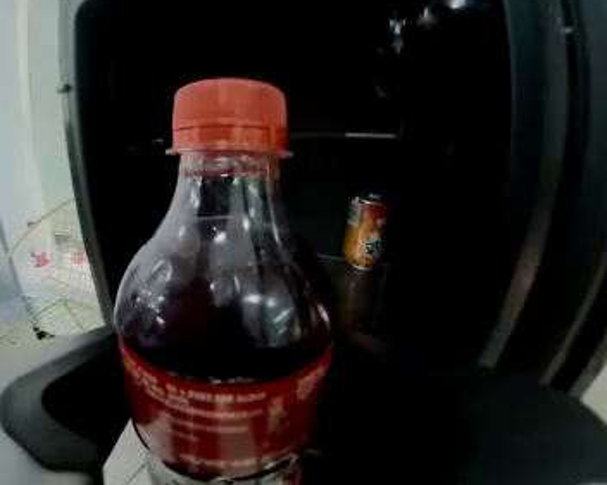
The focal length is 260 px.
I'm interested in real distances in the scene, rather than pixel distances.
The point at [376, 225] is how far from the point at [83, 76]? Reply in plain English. Best guess: 441 mm.
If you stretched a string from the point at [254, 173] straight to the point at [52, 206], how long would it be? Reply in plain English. Looks like 1326 mm.
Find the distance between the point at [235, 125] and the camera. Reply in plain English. Its depth is about 58 mm.
